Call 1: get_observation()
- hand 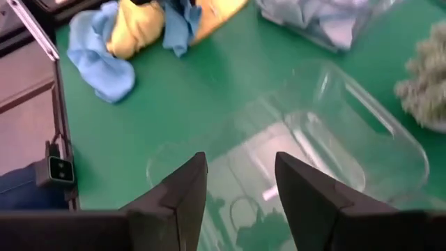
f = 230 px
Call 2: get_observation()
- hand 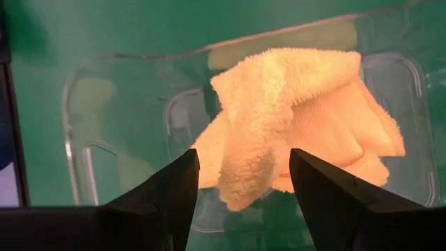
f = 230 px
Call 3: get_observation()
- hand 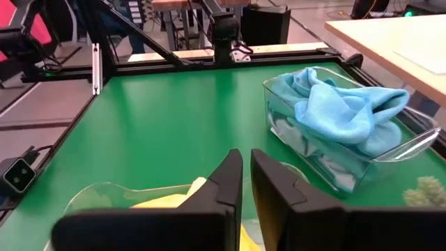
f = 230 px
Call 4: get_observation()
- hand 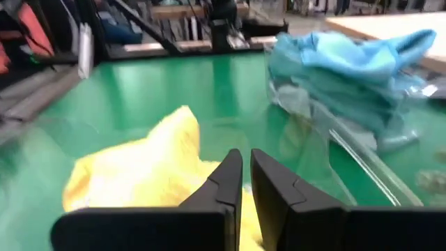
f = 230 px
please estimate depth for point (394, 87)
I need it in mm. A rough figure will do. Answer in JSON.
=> {"value_mm": 252}
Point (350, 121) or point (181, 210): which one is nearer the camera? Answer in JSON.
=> {"value": "point (181, 210)"}
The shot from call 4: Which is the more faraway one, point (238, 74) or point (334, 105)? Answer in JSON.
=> {"value": "point (238, 74)"}
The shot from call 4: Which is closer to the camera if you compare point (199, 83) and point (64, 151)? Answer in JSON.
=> {"value": "point (64, 151)"}
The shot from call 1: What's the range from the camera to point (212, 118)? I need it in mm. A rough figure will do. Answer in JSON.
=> {"value_mm": 394}
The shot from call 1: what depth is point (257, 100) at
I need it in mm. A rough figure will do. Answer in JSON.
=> {"value_mm": 389}
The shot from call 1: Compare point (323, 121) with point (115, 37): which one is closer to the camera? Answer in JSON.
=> {"value": "point (323, 121)"}
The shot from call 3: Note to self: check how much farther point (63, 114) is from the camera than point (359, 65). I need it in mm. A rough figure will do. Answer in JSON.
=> {"value_mm": 1728}
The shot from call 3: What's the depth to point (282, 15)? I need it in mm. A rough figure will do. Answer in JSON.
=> {"value_mm": 2600}
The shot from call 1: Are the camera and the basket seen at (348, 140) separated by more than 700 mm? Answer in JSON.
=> {"value": false}
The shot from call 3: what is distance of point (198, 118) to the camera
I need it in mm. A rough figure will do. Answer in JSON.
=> {"value_mm": 534}
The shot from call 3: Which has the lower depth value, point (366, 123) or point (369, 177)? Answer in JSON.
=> {"value": "point (366, 123)"}
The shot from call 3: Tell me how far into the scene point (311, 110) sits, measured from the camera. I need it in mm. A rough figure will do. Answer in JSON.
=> {"value_mm": 318}
